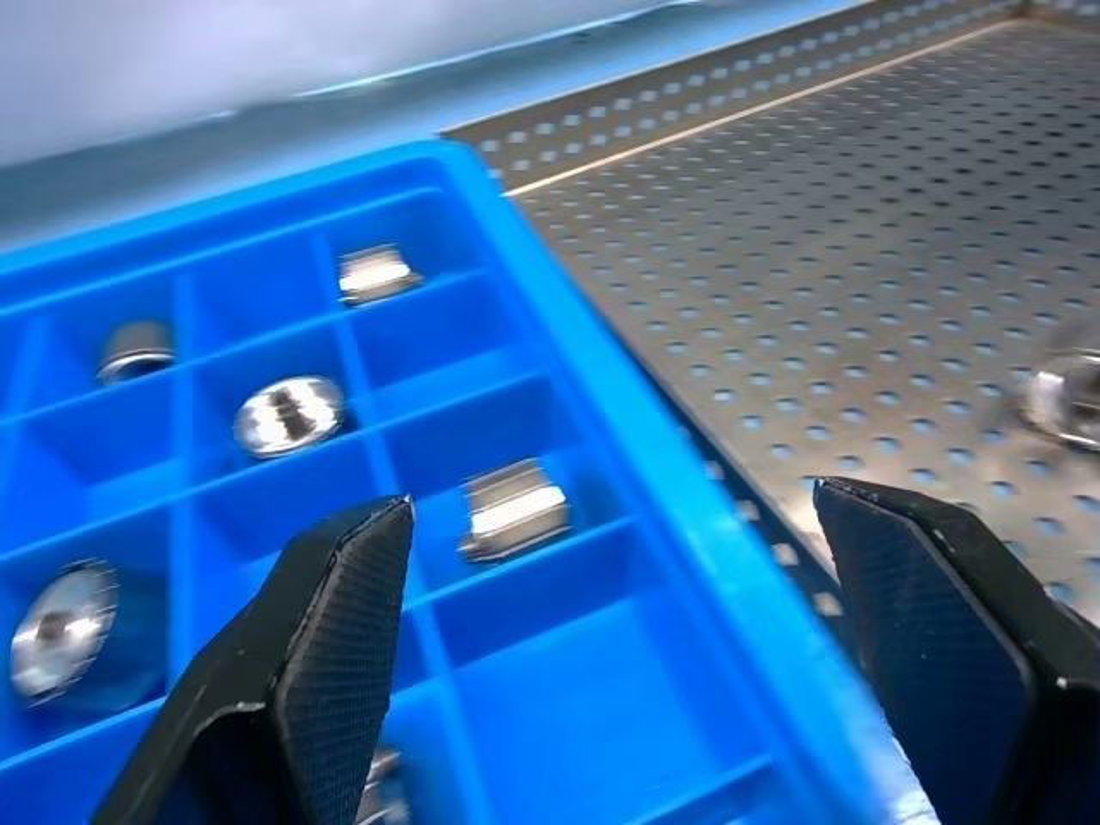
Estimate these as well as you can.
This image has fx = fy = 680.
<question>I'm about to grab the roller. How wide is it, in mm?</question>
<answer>23 millimeters</answer>
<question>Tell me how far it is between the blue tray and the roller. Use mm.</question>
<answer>28 millimeters</answer>
